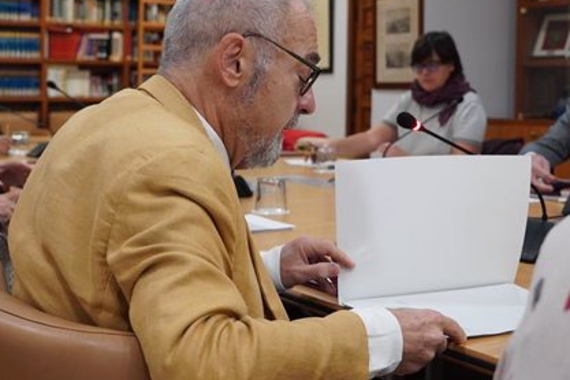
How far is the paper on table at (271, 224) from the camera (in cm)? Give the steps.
Endpoints: (244, 216), (293, 228)
Physical size ≈ 12.3 cm
Size in pixels = sqrt((293 - 244)^2 + (228 - 216)^2) = 50 px
Focal length ≈ 890 px
Depth = focal length * physical size / size in pixels = 890 * 12.3 / 50 = 218.9 cm
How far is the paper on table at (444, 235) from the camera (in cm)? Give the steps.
Endpoints: (335, 241), (524, 241)
Physical size ≈ 30.4 cm
Size in pixels = 524 - 335 = 189 px
Depth = focal length * physical size / size in pixels = 890 * 30.4 / 189 = 143.2 cm
